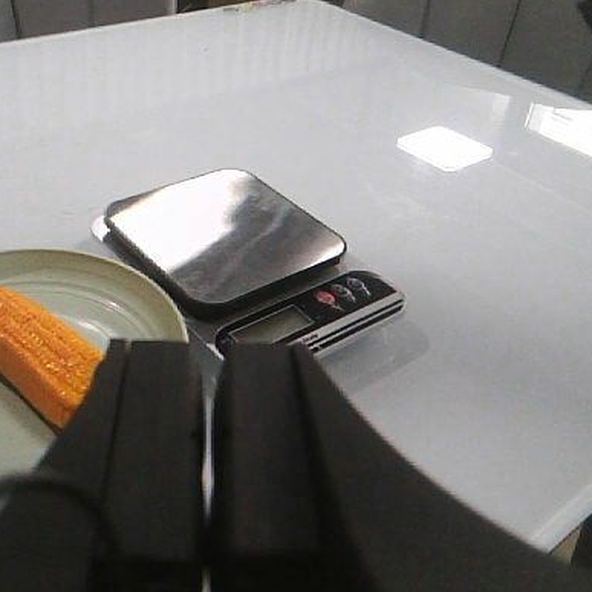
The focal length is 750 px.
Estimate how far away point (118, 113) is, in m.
0.786
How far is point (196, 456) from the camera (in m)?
0.085
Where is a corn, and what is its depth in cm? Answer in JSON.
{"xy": [25, 343], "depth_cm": 41.9}
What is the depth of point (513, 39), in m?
1.125
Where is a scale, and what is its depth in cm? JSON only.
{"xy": [253, 268], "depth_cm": 50.5}
